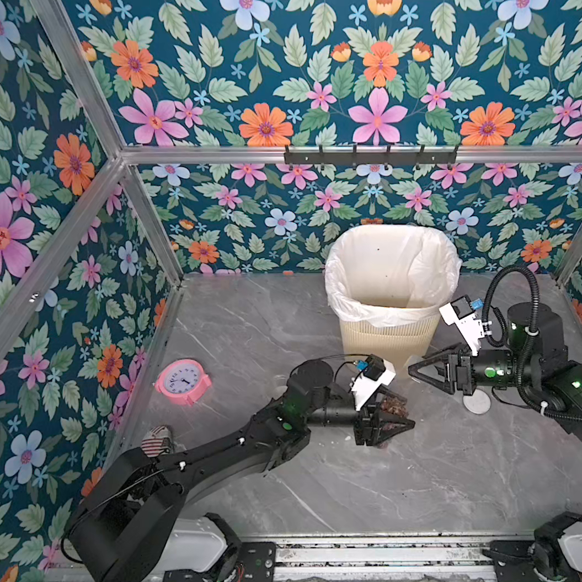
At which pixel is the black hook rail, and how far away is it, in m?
(320, 156), 0.935 m
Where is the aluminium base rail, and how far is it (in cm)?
(316, 580), 73.6 cm
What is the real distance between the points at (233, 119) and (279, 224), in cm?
29.2
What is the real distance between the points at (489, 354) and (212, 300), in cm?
84.0
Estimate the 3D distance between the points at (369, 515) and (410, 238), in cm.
59.1
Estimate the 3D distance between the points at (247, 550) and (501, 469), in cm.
54.1
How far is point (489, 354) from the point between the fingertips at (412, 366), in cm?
12.6
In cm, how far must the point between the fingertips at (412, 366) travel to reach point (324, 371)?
15.0
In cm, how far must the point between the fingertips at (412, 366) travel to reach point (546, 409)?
21.4
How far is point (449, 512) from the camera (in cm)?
81.7
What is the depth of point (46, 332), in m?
0.76
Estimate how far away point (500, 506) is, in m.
0.82
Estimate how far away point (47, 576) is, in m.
0.74
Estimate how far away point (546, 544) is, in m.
0.66
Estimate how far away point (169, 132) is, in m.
0.92
